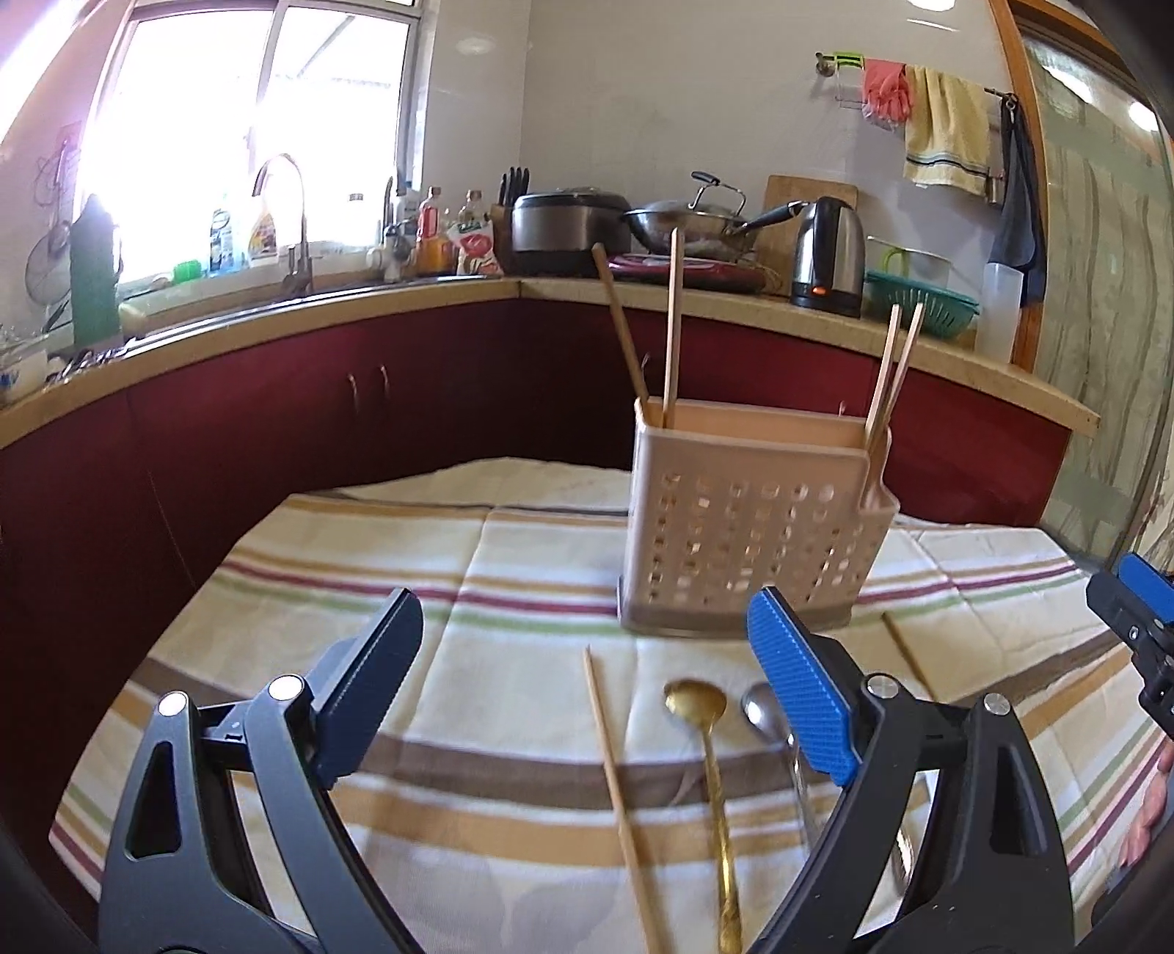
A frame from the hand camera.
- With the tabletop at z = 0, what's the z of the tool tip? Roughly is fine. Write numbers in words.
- one hundred thirty-six millimetres
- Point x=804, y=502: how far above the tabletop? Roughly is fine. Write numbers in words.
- one hundred ten millimetres
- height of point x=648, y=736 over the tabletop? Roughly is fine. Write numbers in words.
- zero millimetres
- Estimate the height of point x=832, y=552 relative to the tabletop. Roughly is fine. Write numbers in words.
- seventy-one millimetres
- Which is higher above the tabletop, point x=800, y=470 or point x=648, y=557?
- point x=800, y=470
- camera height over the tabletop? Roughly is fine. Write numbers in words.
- two hundred twenty-seven millimetres
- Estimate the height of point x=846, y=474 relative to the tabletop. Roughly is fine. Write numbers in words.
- one hundred twenty-nine millimetres
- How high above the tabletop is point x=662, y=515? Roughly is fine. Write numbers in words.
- ninety-three millimetres
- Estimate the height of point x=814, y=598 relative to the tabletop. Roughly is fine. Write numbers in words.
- thirty-one millimetres
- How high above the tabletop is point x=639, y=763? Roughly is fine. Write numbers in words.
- zero millimetres
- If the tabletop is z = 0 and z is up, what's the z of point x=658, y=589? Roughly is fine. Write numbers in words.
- thirty-eight millimetres
